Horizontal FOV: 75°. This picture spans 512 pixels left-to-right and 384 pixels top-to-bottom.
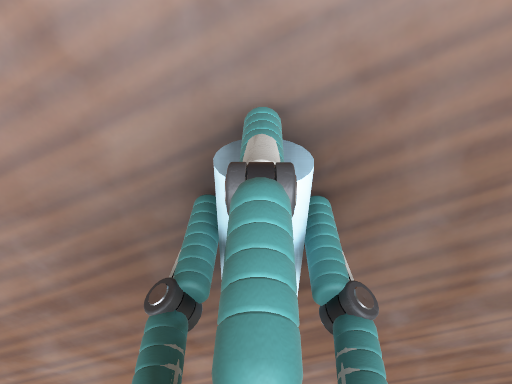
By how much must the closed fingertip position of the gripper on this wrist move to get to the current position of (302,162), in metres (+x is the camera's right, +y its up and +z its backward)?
(0.014, 0.013, 0.016)

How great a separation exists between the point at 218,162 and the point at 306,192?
3.2cm

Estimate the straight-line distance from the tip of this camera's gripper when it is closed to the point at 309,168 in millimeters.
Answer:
27

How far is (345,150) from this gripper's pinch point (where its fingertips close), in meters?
0.040

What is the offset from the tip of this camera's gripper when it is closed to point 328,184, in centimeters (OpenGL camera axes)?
(2.9, 0.6, -1.2)

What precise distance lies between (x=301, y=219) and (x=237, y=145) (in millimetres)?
37

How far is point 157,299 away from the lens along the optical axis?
10.8cm

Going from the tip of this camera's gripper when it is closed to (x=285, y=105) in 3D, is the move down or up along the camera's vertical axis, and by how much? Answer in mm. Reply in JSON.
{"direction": "up", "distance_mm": 36}

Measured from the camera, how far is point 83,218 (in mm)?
163

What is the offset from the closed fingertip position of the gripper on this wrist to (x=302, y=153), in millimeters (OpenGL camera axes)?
(15, 17, 10)

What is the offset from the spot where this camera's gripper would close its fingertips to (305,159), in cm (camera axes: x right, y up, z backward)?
(1.5, 1.4, 1.4)

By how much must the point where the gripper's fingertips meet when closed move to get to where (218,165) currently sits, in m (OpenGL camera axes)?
(-0.015, 0.012, 0.019)

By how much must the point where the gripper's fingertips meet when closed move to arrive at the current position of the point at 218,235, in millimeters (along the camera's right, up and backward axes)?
(-18, -15, -2)

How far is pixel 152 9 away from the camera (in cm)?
11.0

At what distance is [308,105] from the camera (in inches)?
4.95

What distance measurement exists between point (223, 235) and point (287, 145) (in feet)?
0.139

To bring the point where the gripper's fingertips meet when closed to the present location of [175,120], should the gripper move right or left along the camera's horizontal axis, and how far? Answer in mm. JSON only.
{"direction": "left", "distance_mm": 34}

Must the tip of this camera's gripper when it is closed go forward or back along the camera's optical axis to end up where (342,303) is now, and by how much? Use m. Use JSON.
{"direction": "back", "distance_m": 0.025}

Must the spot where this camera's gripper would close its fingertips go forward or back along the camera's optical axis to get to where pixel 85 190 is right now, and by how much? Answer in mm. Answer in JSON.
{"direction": "forward", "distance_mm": 20}

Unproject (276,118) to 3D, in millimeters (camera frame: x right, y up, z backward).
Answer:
(7, 26, -116)
